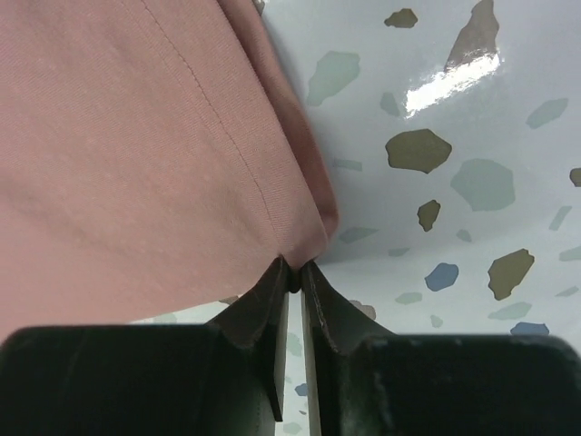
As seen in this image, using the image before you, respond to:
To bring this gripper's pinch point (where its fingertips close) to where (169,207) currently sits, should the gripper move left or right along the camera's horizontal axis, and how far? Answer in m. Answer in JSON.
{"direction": "left", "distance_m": 0.050}

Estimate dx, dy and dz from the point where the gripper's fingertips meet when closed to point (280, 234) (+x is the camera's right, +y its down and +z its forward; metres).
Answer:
(-0.005, -0.014, -0.012)

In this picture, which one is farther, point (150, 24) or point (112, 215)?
point (112, 215)

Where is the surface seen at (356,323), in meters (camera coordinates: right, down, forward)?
(0.013, 0.023, 0.081)

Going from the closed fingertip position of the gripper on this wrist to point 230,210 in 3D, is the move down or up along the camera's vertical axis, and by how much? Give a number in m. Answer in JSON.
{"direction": "up", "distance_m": 0.023}

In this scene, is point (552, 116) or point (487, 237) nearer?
point (552, 116)

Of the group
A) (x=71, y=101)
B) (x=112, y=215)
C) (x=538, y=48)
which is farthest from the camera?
(x=112, y=215)

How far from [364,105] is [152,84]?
70 mm

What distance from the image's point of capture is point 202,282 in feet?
0.54

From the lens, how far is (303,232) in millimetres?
136

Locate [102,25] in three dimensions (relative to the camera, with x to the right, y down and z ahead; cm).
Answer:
(-6.1, -6.2, 11.0)

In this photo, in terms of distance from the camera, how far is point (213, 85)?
113mm

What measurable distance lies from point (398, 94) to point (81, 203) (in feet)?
0.43

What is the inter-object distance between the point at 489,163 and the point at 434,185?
0.062ft

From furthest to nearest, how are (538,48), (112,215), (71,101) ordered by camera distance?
(112,215)
(71,101)
(538,48)

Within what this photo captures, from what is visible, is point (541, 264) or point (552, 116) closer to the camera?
point (552, 116)

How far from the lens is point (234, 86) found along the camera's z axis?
113 millimetres

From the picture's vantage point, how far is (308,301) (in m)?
0.11

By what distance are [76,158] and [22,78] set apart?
0.100 ft

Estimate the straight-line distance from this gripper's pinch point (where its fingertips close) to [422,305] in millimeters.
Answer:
61

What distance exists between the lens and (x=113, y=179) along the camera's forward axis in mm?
140

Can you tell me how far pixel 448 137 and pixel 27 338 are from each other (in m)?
0.12

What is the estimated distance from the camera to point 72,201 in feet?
0.48

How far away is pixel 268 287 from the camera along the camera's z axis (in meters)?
0.11

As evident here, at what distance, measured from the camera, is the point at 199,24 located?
10.6 centimetres

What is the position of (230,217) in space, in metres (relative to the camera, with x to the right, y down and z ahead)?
(-0.027, -0.002, 0.141)

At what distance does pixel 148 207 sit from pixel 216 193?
32 millimetres
